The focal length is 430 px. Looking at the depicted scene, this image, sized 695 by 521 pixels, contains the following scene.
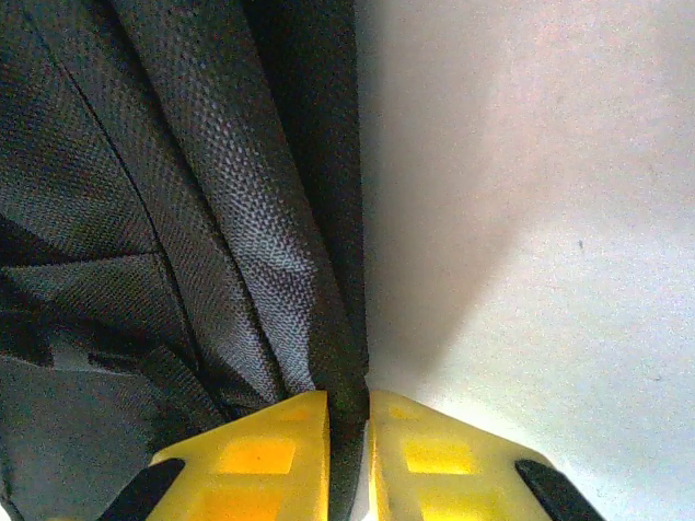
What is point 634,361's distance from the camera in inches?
2.82

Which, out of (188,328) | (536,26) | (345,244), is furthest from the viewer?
(188,328)

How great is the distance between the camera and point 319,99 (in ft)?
0.239

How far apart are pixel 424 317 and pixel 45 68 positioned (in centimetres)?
9.6

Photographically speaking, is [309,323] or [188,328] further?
[188,328]

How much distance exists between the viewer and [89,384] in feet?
0.490

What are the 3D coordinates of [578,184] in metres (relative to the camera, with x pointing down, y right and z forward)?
(-0.012, 0.036, 0.067)

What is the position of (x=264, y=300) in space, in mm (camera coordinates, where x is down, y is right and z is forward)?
(8, -17, 85)

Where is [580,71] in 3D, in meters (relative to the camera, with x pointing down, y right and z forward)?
(-0.028, 0.034, 0.062)

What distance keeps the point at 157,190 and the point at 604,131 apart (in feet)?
0.267

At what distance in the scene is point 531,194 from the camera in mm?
72

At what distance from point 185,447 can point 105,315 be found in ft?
0.234

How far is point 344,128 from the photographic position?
0.075 m

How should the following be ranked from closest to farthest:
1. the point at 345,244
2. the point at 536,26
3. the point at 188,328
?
the point at 536,26 < the point at 345,244 < the point at 188,328

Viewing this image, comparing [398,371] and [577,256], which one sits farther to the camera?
[398,371]

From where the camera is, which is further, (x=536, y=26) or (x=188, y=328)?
(x=188, y=328)

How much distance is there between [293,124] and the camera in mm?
76

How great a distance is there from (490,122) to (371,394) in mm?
57

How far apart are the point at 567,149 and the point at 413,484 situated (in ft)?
0.180

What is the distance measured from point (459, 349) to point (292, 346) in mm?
36

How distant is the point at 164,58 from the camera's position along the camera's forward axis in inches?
2.65

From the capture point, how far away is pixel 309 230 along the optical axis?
78mm

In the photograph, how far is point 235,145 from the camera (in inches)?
2.78
